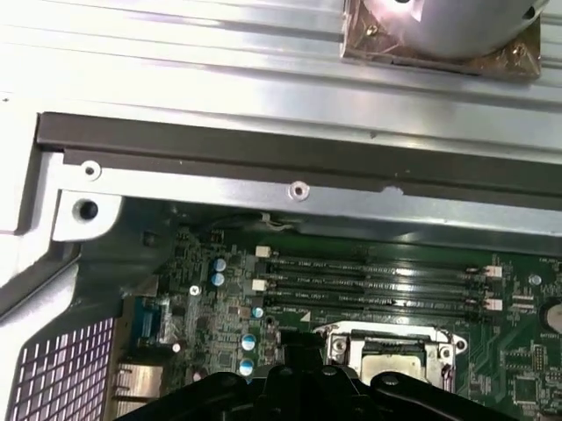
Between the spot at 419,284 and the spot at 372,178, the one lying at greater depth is the spot at 419,284.
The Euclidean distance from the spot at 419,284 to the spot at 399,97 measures 15cm.
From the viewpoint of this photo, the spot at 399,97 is 28cm away.
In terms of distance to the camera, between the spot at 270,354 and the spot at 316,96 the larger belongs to the spot at 316,96.
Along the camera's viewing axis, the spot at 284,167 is 8cm out.
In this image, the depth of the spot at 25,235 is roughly 8cm.
